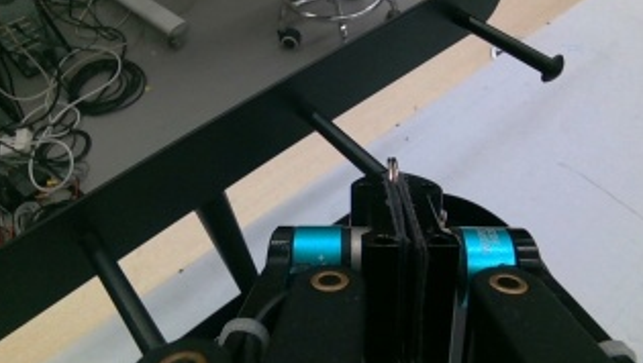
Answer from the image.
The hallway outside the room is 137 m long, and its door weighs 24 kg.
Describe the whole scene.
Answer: A black gripper with bright blue cylindrical parts is in the foreground, in front of a black bar with pegs sticking out of it. A white surface with a pale wooden edge lies beneath, and a grey floor with tangled cables and the wheeled base of a chair or stool can be seen in the background.
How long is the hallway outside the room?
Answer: 137 m
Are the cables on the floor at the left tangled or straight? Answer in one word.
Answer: Tangled
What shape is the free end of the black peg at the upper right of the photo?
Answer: It ends in a round, flat cap that is wider than the peg.
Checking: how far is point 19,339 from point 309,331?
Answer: 31.9 cm
